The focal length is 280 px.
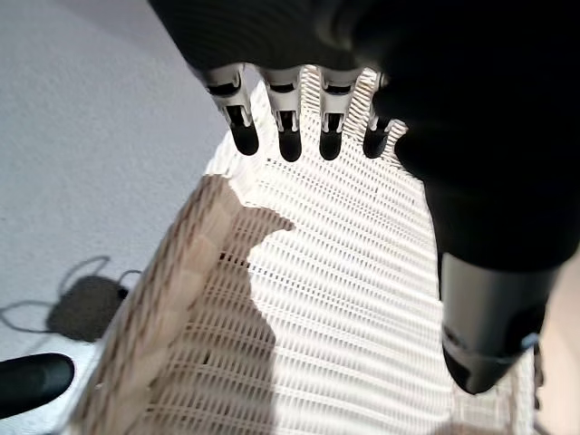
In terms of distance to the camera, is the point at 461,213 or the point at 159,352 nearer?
the point at 461,213

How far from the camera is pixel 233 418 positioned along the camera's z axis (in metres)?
0.212

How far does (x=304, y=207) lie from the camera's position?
11.16 inches

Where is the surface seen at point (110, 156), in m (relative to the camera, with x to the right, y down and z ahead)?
(-0.381, -0.159, 0.583)

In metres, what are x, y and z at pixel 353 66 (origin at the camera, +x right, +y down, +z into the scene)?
(0.016, -0.048, 0.081)

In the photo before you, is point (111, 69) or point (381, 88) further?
point (111, 69)

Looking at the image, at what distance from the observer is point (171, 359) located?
0.208m

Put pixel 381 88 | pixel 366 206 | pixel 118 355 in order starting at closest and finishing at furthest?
pixel 381 88 < pixel 118 355 < pixel 366 206

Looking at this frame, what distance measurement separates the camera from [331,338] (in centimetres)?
25.9

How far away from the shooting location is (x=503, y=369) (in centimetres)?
8.0

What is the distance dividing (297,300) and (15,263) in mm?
515

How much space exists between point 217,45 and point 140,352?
0.508 ft

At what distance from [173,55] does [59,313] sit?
0.637m

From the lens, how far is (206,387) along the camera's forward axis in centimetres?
21.2

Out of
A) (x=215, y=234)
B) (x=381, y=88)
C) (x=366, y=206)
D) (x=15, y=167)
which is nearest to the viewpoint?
(x=381, y=88)

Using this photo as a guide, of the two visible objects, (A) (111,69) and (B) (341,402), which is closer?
(B) (341,402)

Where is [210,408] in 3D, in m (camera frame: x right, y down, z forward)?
(-0.063, 0.128, 0.209)

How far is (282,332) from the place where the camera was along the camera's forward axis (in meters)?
0.244

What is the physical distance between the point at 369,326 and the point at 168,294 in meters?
0.191

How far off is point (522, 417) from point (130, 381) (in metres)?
0.321

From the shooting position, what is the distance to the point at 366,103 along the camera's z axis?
31.1 cm

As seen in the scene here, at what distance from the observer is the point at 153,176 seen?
606 millimetres

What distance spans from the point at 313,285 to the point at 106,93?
65.8 cm
